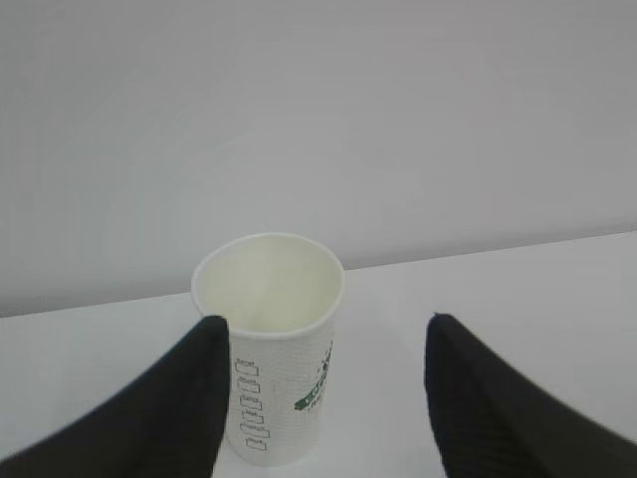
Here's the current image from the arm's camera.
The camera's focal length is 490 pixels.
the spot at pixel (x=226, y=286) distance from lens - 11.4 inches.
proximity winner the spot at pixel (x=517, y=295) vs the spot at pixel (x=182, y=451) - The spot at pixel (x=182, y=451).
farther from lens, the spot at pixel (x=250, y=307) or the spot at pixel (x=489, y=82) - The spot at pixel (x=489, y=82).
